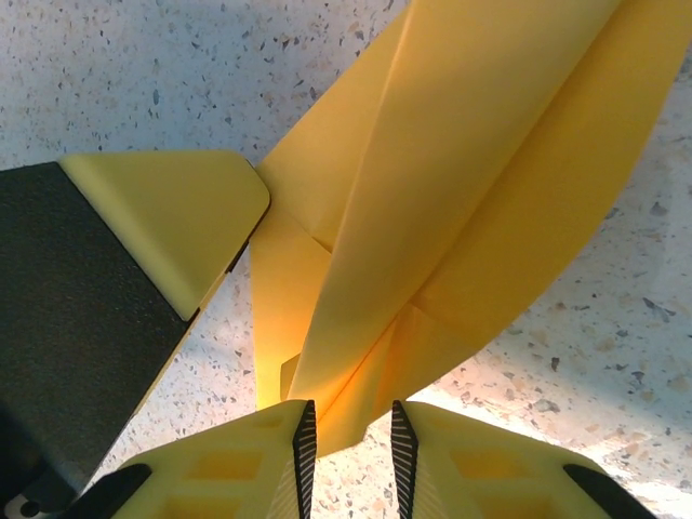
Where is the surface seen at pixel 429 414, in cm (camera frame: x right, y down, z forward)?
(1.6, 2.9, 8.0)

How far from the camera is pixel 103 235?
7.3 centimetres

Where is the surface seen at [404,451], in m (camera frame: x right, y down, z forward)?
(0.011, 0.035, 0.078)

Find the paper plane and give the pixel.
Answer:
[455,184]

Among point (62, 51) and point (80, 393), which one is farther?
point (62, 51)

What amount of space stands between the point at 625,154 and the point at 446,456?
7.9 centimetres

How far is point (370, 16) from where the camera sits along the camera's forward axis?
0.12m

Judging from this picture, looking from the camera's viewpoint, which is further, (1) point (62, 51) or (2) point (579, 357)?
(1) point (62, 51)

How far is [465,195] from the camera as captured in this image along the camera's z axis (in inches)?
4.17

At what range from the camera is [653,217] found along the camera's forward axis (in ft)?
0.31

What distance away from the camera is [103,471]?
0.695ft

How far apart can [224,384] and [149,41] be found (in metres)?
0.13

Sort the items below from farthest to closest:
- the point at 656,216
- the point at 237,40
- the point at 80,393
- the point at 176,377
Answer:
the point at 176,377, the point at 237,40, the point at 656,216, the point at 80,393

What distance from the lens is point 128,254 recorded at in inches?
2.92

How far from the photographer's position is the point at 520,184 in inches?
4.12

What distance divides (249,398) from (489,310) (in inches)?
3.76

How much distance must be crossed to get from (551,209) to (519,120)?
24 mm

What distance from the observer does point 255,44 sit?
0.14 metres
